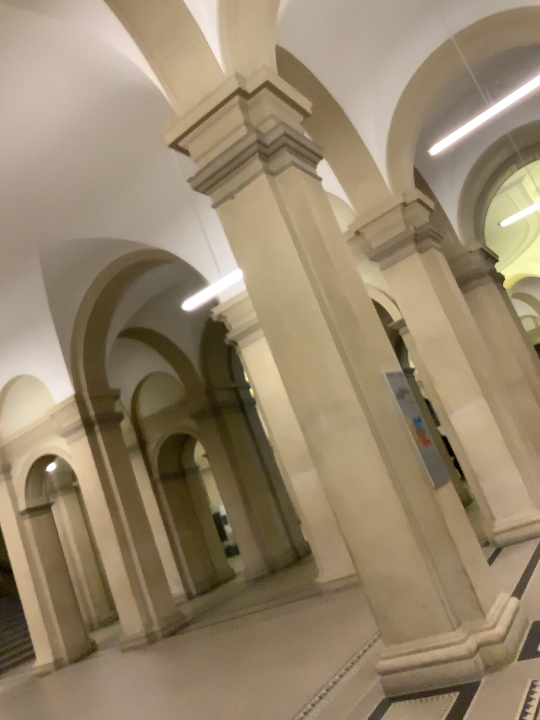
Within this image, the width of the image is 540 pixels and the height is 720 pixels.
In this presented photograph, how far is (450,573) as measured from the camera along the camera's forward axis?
4.20m

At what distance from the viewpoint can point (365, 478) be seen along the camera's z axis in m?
4.36

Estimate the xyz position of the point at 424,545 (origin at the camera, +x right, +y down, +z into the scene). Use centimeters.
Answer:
(109, 135, 422)

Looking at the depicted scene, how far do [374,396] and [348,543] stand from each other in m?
1.09

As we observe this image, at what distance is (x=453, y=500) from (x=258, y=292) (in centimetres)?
219

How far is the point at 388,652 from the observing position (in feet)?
13.9

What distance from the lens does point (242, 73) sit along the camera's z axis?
4887mm

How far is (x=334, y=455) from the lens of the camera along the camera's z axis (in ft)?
14.7

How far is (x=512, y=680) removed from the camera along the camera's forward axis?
366 centimetres

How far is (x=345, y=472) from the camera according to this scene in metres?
4.43

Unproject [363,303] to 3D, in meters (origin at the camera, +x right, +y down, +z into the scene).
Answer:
(0.76, -0.39, 4.86)

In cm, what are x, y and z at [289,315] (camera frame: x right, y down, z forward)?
(17, -29, 472)

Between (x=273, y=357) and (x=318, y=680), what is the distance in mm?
2619

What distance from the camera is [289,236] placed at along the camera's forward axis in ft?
15.6

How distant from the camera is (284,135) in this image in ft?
16.3
